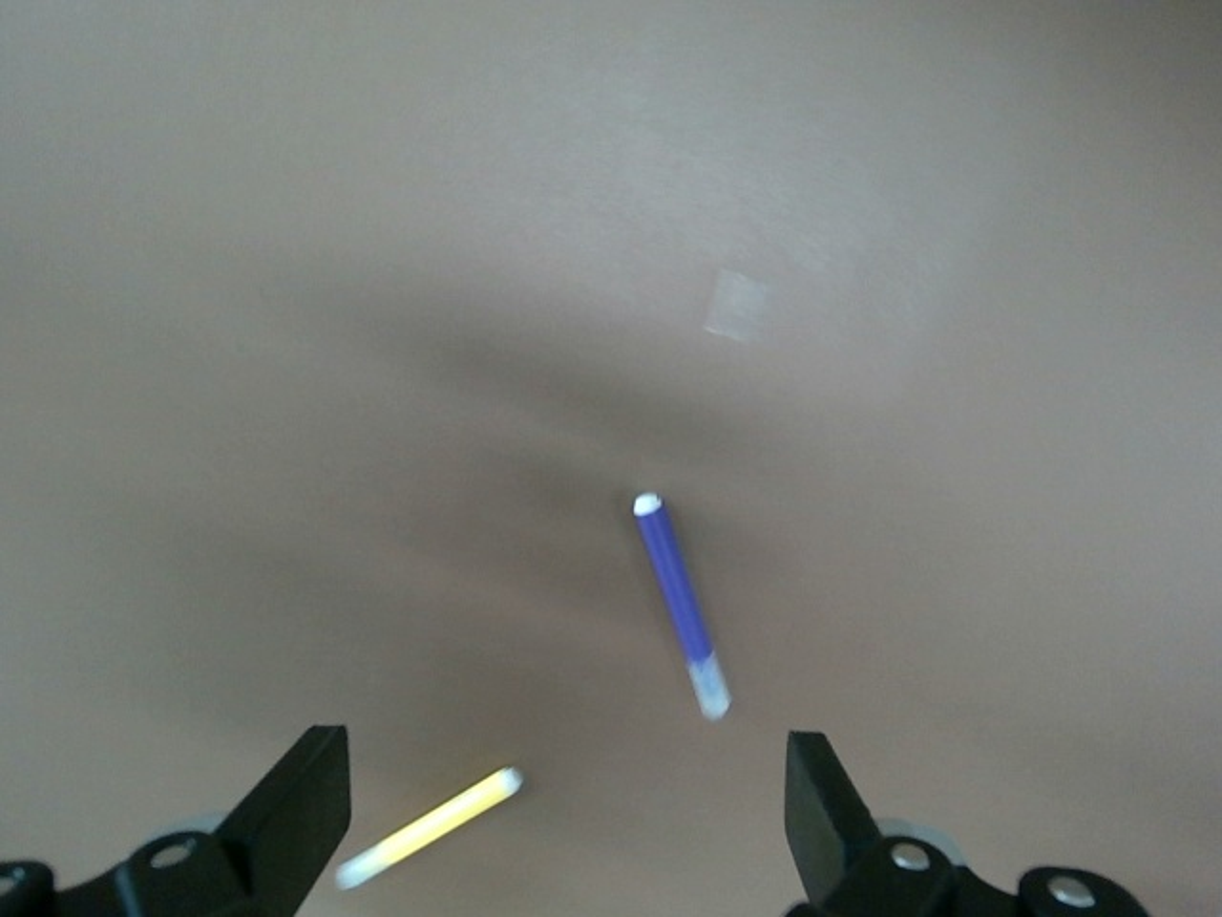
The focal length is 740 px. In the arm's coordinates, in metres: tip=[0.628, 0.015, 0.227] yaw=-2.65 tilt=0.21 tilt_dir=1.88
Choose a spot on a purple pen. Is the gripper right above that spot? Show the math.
Purple pen: pixel (655, 526)
Where the gripper would land: (613, 456)
Gap right in the picture ≈ 0.021 m
Gap up in the picture ≈ -0.036 m
Picture right, in the arm's axes = (cos(yaw), sin(yaw)) = (cos(-2.65), sin(-2.65)) = (-0.882, -0.472)
Picture up, in the arm's axes = (-sin(yaw), cos(yaw)) = (0.472, -0.882)
Move = gap right × picture right + gap up × picture up = 0.021 × (-0.882, -0.472) + (-0.036) × (0.472, -0.882) = (-0.036, 0.022) m
Target = tip + move = (0.628, 0.015) + (-0.036, 0.022) = (0.592, 0.037) m
Length of the move = √((-0.036)² + 0.022²) = 0.042 m
Lined up (within 0.02 m)? 0.042 ≥ 0.02, so no
